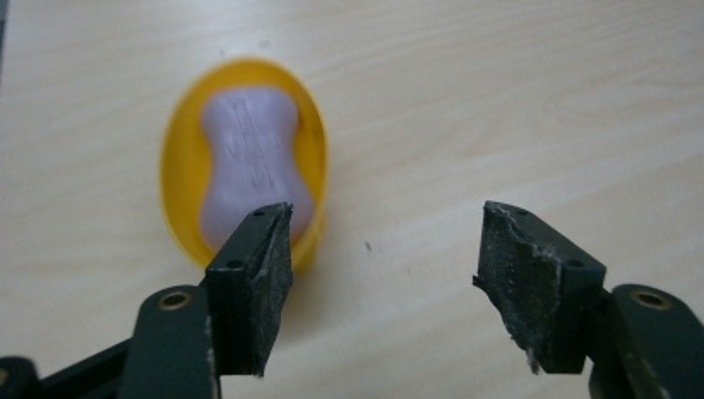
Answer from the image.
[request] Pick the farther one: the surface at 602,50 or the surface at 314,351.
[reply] The surface at 602,50
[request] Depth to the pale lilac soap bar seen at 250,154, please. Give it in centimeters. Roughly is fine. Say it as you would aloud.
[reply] Seventeen centimetres
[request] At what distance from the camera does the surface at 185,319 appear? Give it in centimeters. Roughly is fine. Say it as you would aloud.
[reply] Six centimetres
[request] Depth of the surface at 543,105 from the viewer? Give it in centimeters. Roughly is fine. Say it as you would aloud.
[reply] Twenty-six centimetres
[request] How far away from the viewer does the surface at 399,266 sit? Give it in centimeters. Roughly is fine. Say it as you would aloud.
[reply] Twenty centimetres
